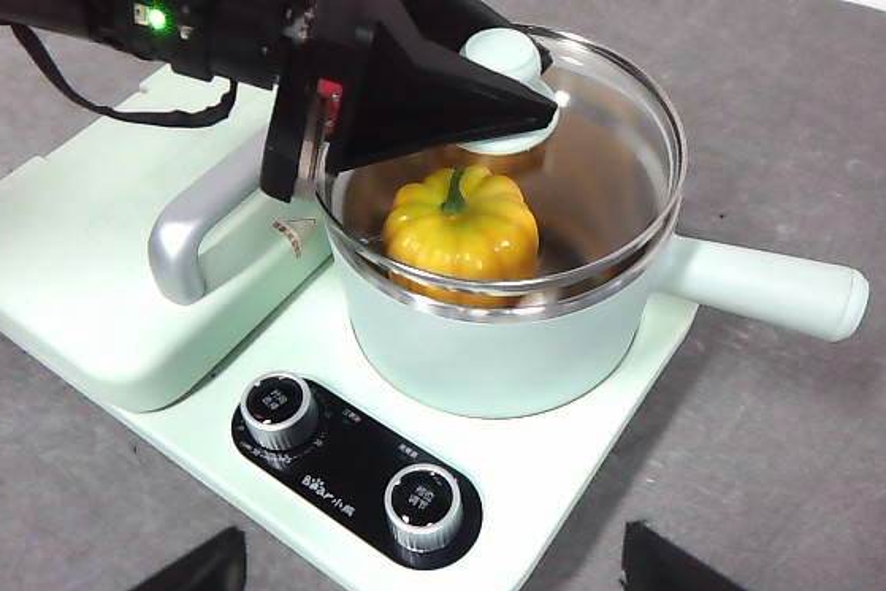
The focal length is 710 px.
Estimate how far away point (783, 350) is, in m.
0.425
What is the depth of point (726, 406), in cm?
40.7
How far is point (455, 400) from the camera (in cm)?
33.7
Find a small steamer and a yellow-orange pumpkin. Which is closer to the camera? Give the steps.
Small steamer: pixel (500, 358), depth ≈ 30.2 cm
Yellow-orange pumpkin: pixel (462, 222), depth ≈ 34.6 cm
Compare the depths: 30.2 < 34.6
Closer to the camera: small steamer
